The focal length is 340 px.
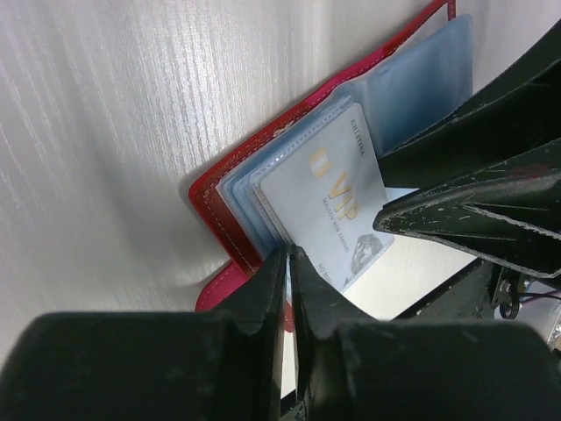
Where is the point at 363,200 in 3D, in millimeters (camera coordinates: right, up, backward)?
(37, 5, -164)

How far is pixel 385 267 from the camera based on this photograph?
22.3cm

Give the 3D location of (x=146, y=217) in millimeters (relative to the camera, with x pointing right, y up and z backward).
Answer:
(-47, -2, -115)

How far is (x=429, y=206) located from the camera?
0.449 ft

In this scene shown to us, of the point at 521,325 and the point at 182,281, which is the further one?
the point at 182,281

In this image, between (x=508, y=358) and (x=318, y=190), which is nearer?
(x=508, y=358)

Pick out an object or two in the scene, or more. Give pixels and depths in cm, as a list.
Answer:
- VIP card [326, 204]: 14.9 cm

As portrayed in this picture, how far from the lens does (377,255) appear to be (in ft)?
0.623

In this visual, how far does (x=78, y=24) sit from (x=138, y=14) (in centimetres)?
1.5

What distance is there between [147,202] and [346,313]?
0.074 m

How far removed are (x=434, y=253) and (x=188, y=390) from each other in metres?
0.262

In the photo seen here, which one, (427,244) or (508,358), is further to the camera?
(427,244)

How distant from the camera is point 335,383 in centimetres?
3.9

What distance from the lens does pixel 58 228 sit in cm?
10.0

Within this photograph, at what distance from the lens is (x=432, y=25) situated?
16.1 centimetres

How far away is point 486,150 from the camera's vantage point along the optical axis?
15.5 centimetres

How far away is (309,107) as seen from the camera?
0.135 metres

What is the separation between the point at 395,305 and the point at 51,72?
0.244 m
